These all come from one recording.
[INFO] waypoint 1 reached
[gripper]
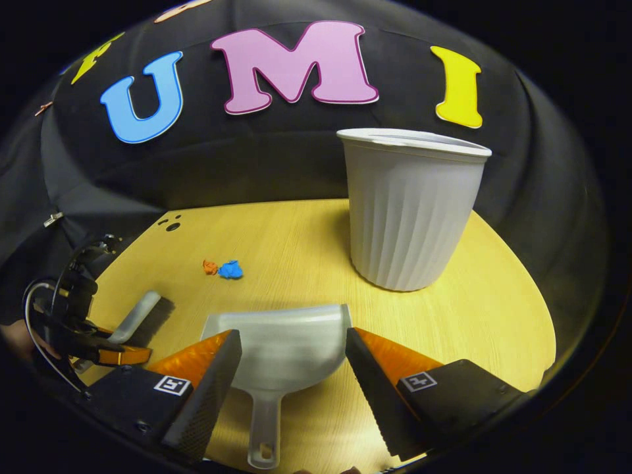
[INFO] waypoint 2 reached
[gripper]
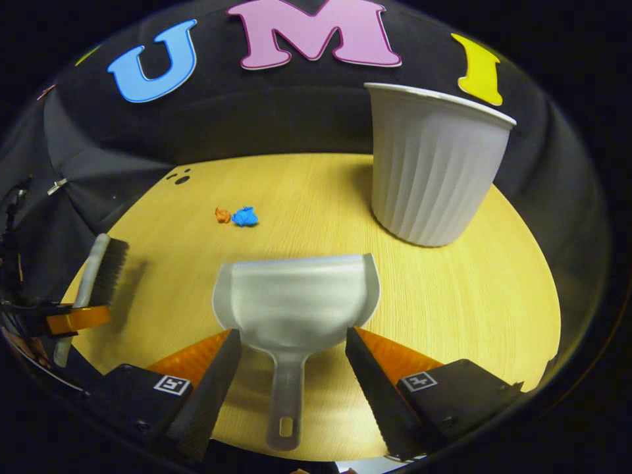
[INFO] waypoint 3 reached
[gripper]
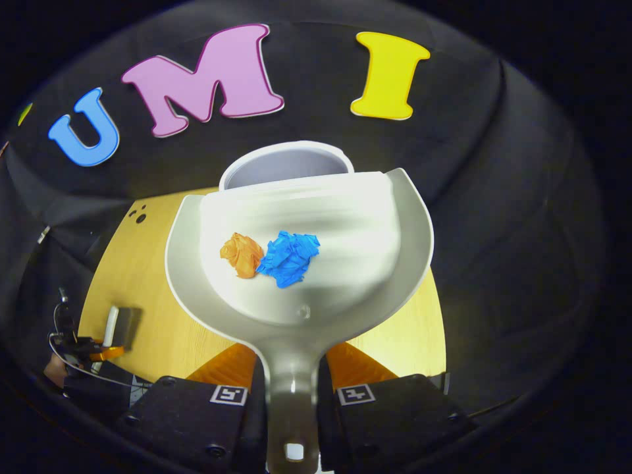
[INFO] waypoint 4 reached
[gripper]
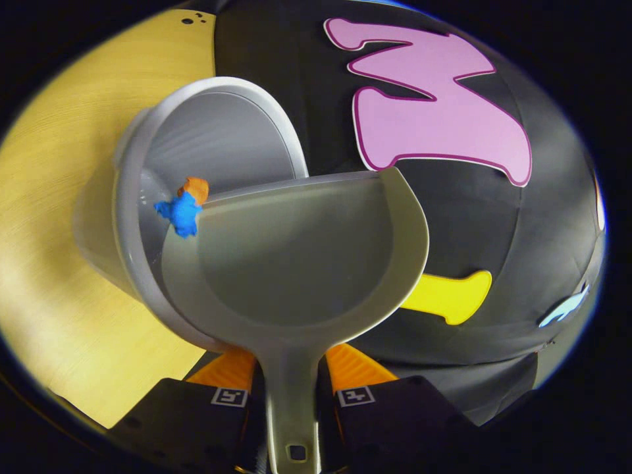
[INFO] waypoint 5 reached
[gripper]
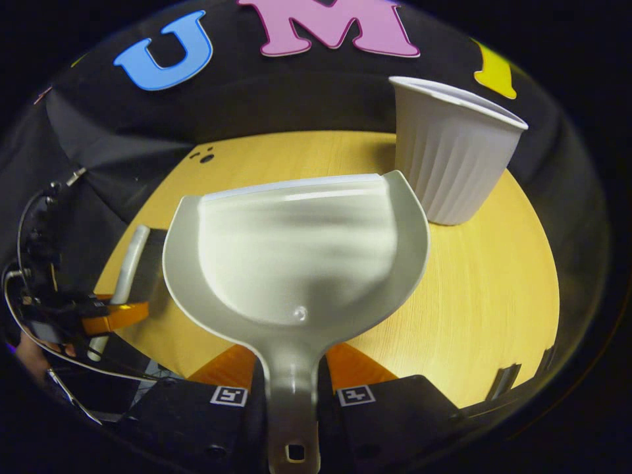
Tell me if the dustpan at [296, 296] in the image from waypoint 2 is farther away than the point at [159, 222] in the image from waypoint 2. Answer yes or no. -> no
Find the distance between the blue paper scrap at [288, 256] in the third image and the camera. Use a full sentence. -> The estimated depth of the blue paper scrap at [288, 256] in the third image from the camera is 154 mm.
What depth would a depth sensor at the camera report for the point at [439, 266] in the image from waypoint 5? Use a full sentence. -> The distance from the camera to the point at [439, 266] in the image from waypoint 5 is 247 mm.
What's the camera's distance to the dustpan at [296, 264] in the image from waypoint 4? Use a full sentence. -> The z-distance from the camera to the dustpan at [296, 264] in the image from waypoint 4 is 147 mm.
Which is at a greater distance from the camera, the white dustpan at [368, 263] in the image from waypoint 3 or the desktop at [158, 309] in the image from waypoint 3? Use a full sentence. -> When the white dustpan at [368, 263] in the image from waypoint 3 and the desktop at [158, 309] in the image from waypoint 3 are compared by camera distance, the farther is the desktop.
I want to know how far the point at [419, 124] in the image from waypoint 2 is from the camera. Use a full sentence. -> In camera coordinates, the point at [419, 124] in the image from waypoint 2 has a depth of 170 mm.
